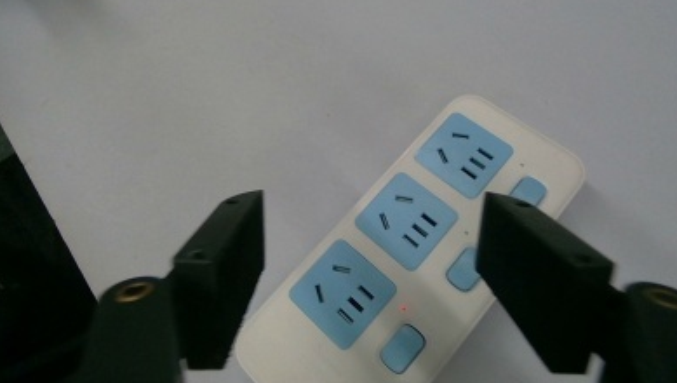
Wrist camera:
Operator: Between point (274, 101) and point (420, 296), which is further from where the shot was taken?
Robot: Point (274, 101)
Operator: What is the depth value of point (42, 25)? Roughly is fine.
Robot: 29 cm
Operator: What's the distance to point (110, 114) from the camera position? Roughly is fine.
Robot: 25 cm
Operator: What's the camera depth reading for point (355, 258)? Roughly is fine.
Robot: 16 cm
